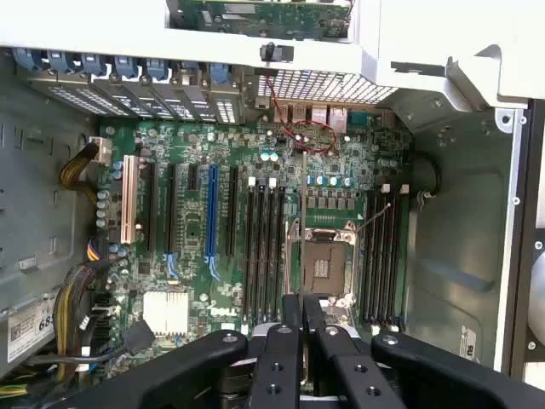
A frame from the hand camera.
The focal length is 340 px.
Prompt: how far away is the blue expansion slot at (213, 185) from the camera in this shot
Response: About 33.3 cm.

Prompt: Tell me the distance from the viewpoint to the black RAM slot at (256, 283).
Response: Depth: 34.6 cm.

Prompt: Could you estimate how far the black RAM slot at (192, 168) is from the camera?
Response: Its depth is about 33.2 cm.

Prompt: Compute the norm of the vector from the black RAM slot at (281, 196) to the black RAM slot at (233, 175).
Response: I'd say 5.3 cm.

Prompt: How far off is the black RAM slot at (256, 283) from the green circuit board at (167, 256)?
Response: I get 9.4 cm.

